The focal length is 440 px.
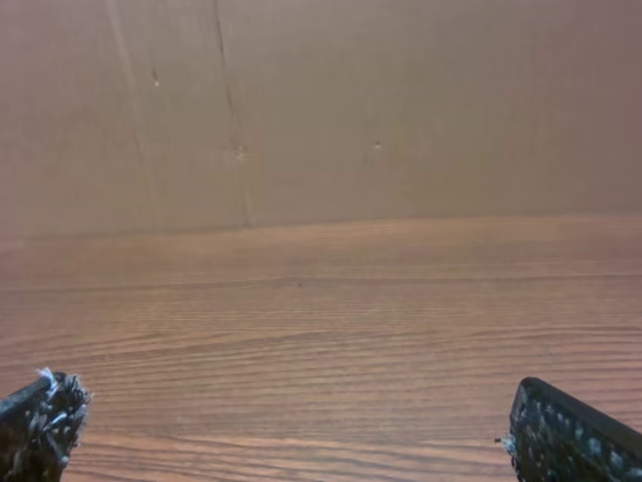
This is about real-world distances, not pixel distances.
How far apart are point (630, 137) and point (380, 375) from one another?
469 millimetres

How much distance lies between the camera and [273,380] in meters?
0.358

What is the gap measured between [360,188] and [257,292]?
0.741 ft

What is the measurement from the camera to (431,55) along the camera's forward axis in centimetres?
53.9

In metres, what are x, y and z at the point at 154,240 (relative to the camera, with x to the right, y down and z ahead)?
(-0.249, -0.001, 0.637)

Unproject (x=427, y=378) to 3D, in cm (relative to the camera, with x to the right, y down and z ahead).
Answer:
(8.4, 10.8, 34.7)

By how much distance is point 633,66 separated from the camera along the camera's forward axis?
0.527 m

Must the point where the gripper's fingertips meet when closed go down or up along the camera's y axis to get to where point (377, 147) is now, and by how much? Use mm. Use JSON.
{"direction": "up", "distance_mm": 160}

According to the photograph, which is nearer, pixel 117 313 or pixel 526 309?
pixel 526 309

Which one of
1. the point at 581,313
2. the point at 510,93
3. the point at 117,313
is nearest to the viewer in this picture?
the point at 581,313

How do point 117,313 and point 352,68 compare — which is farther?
point 352,68

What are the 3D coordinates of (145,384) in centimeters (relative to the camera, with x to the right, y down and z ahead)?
(-15.1, 12.3, 36.5)

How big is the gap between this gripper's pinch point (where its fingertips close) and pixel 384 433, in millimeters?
237

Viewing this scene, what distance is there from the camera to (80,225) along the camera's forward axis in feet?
2.216

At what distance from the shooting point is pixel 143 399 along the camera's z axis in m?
0.349

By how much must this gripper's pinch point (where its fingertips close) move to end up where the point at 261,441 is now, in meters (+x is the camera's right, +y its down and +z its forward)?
(-0.038, 0.107, 0.211)

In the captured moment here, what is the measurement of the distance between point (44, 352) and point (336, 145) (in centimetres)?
42.0

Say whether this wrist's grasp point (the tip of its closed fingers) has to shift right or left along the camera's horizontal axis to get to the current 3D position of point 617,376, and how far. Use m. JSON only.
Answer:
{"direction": "right", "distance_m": 0.227}

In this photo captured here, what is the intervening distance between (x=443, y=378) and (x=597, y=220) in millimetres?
366

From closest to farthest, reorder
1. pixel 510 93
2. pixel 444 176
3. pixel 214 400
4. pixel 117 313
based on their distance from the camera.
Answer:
pixel 214 400, pixel 117 313, pixel 510 93, pixel 444 176

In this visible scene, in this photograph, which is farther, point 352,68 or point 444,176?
point 444,176

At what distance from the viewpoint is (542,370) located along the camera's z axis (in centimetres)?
34.5

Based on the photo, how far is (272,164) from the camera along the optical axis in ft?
2.008

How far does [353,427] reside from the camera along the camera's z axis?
309mm

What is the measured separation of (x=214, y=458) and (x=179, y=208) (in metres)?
0.431

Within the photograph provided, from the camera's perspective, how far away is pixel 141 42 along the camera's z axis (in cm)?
55.6

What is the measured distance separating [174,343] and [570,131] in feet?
1.770
